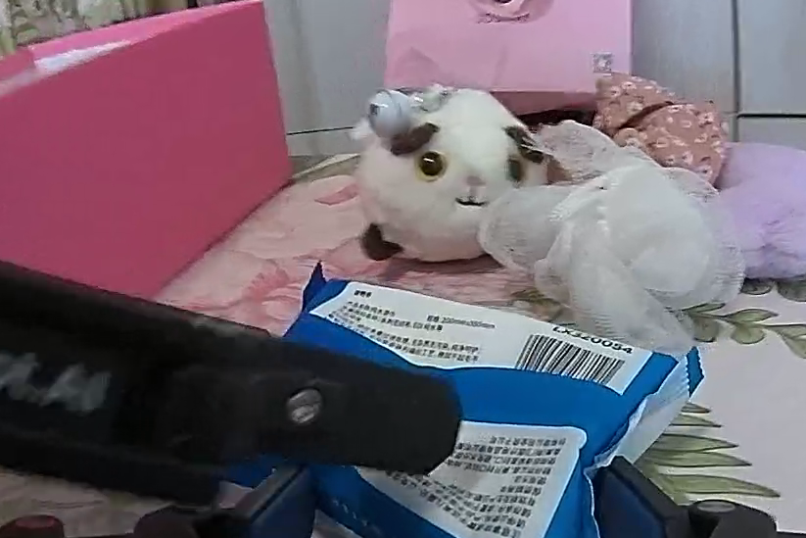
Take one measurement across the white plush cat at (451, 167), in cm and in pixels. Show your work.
Physical size ≈ 7.1 cm
Edges: (451, 86), (451, 261)
Apparent size = 261 − 86 = 175 px
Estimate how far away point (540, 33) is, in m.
0.850
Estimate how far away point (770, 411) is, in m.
0.197
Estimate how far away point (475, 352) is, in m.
0.163
